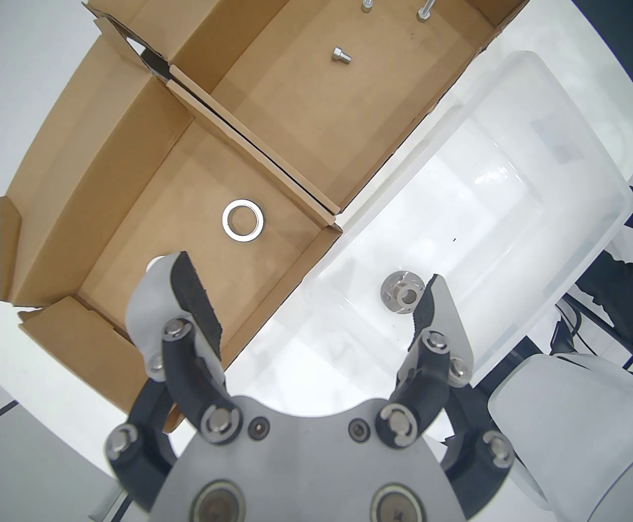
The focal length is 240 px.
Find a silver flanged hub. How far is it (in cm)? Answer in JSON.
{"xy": [401, 293], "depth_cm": 28.5}
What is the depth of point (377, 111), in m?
0.275
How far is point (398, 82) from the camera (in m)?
0.269
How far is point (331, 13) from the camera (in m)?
0.257
